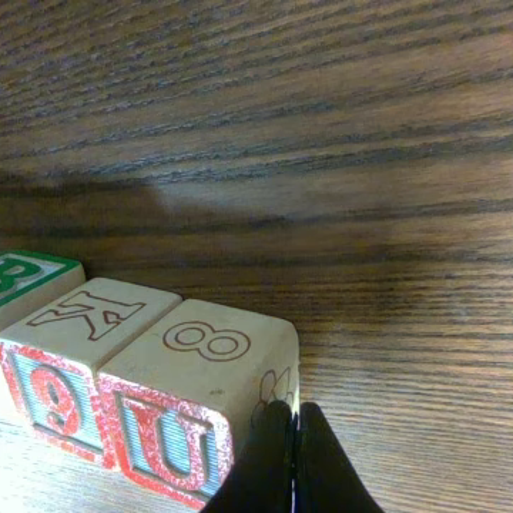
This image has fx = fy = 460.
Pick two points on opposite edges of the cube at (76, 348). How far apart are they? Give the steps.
Actual size ~ 4.0 cm
Opposite edges: (42, 437), (104, 279)
Size in the image = sqrt((104 - 42)**2 + (437 - 279)**2) = 170 px
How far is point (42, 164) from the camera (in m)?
0.117
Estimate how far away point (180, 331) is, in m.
0.101
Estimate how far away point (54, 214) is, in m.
0.122
